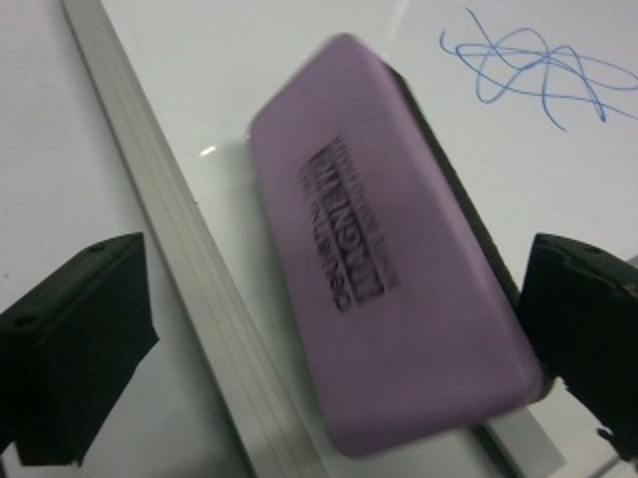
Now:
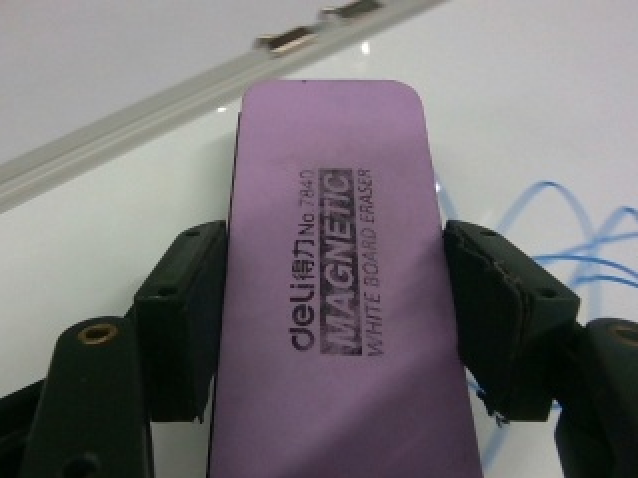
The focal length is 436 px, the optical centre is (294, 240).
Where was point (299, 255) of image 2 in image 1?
moved
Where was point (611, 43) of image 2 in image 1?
out of view
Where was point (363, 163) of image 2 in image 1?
moved
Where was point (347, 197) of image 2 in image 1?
moved
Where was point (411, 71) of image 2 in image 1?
out of view
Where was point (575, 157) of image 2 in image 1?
[544, 25]
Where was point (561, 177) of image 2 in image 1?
[536, 30]
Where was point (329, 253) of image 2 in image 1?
moved
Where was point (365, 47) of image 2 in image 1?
out of view
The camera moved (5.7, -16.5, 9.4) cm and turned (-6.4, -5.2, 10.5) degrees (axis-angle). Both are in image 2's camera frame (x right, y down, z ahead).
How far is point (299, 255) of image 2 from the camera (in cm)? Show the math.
Match in image 1: it moved, so can't triangulate
Depth by eye ≈ 8.9 cm
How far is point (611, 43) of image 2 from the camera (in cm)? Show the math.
Match in image 1: out of view, so can't triangulate
Depth by eye ≈ 17.2 cm
